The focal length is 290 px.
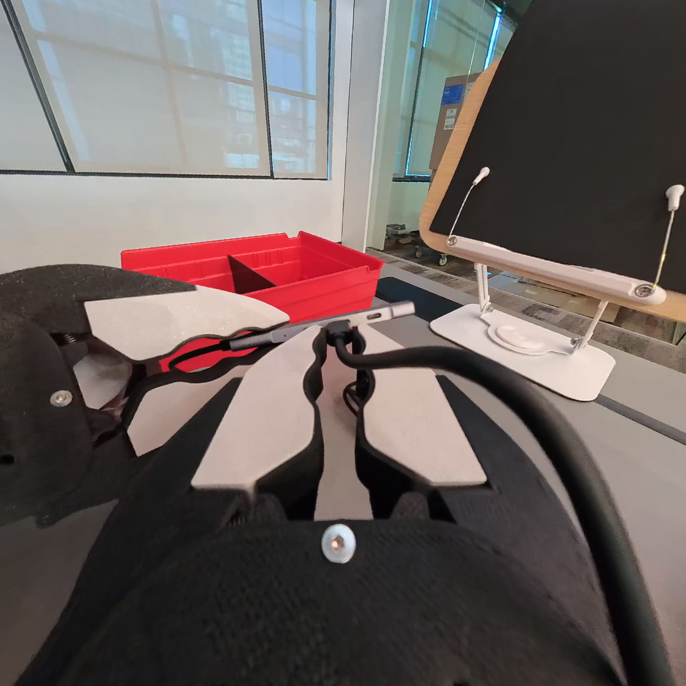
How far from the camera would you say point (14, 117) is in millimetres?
1731

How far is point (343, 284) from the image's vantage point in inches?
14.51

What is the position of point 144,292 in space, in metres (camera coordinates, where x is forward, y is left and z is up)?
(0.120, 0.083, 0.021)

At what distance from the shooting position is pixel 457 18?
139.21 inches

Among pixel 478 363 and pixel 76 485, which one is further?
pixel 76 485

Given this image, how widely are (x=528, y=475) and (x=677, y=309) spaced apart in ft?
1.037

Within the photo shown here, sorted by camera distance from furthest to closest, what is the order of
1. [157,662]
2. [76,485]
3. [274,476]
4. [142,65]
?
[142,65] → [76,485] → [274,476] → [157,662]

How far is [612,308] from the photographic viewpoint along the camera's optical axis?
8.028 ft

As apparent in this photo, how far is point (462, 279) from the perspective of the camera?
290.3 centimetres

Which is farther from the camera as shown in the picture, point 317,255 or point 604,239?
point 317,255

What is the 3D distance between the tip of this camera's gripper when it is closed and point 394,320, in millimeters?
348

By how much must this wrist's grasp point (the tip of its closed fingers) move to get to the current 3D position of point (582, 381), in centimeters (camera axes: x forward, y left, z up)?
(21.7, -30.3, -5.5)

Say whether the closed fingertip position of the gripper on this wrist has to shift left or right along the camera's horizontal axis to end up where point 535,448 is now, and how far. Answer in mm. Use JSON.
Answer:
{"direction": "right", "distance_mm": 185}

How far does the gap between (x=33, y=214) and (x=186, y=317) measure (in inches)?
109.46

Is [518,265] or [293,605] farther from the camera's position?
[518,265]

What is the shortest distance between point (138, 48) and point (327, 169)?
178.4 centimetres

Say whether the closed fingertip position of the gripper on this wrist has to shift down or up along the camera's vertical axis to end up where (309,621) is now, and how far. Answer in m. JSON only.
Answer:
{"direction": "down", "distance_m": 0.047}

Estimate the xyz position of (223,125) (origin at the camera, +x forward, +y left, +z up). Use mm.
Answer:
(2450, 1020, 1847)

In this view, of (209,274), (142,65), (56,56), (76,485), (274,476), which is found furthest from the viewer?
(142,65)

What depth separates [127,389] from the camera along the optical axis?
14.5 centimetres

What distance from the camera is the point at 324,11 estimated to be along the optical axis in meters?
2.585

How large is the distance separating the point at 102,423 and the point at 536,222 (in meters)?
0.405

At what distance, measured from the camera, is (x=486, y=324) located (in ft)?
1.572

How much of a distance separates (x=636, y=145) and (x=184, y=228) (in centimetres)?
289.8

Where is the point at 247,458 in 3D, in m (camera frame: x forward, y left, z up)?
(0.069, 0.023, -0.028)

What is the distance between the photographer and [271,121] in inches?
105.47

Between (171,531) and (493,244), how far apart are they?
1.290 ft
